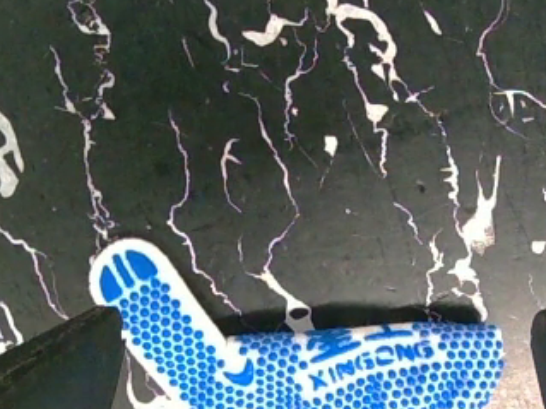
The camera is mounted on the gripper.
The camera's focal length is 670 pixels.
Question: what is distance of the spot at pixel (x=495, y=361) to the camera
Answer: The camera is 9.4 inches from the spot at pixel (x=495, y=361).

Question: Does the spot at pixel (x=399, y=74) lie beyond 24 inches of the camera?
Answer: Nope.

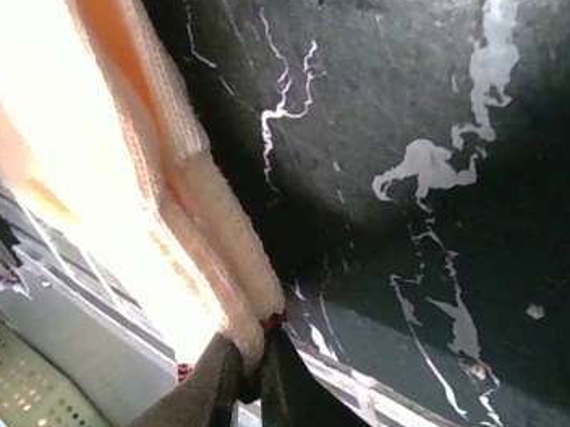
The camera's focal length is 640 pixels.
Question: what is distance of the spot at pixel (x=429, y=306) to the camera
Answer: The camera is 4.9 inches from the spot at pixel (x=429, y=306).

Question: Does the spot at pixel (x=391, y=351) lie beyond 4.1 inches of the camera?
Answer: Yep.

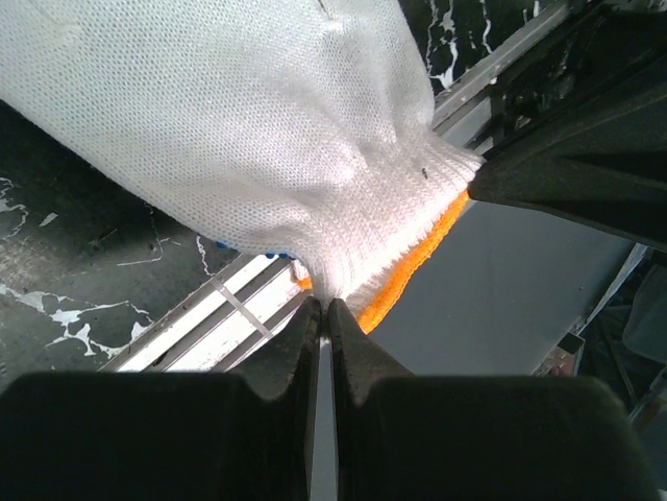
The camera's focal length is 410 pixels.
Question: what is distance of the spot at pixel (x=72, y=302) to the camera
Answer: The camera is 6.1 inches from the spot at pixel (x=72, y=302).

Question: Does the spot at pixel (x=608, y=53) lie beyond 4 inches of the camera?
Answer: Yep.

